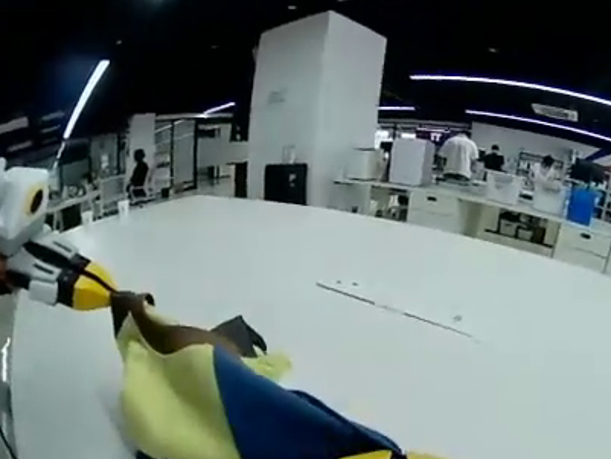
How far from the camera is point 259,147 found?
133.30 inches

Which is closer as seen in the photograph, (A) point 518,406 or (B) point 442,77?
(A) point 518,406

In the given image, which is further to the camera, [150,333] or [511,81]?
[511,81]

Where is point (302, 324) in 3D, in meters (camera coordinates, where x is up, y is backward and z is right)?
(-0.135, -0.451, -0.007)

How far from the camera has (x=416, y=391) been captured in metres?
0.296

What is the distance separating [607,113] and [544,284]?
596.0 cm

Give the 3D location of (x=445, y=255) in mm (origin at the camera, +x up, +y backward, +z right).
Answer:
(-59, -757, 354)

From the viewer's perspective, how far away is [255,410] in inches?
5.04

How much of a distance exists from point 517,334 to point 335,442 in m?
0.415

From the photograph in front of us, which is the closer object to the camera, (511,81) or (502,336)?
(502,336)

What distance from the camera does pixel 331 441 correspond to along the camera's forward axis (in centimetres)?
11.0

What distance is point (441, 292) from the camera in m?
0.542

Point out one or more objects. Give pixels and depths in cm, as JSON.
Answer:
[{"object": "garment", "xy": [207, 400], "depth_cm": 14.1}, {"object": "white pillar", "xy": [314, 102], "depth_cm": 288.2}, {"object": "table", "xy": [573, 415], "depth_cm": 20.9}]

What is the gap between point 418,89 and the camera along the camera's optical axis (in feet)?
19.645

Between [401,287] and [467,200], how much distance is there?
2.069 metres

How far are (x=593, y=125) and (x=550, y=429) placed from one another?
266.75 inches

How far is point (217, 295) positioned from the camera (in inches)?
21.93

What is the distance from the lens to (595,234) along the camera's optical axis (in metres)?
1.472
